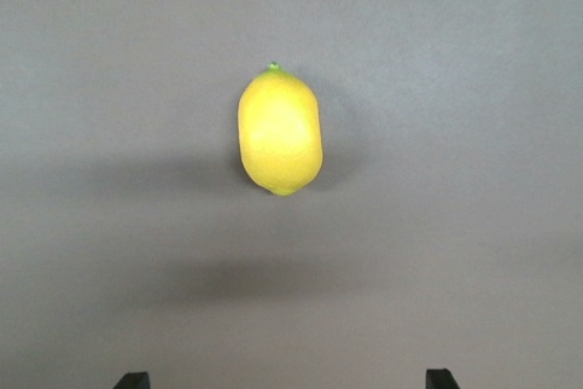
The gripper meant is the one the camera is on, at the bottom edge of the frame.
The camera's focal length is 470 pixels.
In the photo, does the lemon appear to the left of the hand?
A. No
B. Yes
=> B. Yes
Would the gripper still be short of the lemon after advancing 0.07 m in the direction it points?
A. No
B. Yes
=> B. Yes
As the gripper's camera sees it, which way, up or down, to aim at the lemon?
A. up
B. down
=> A. up
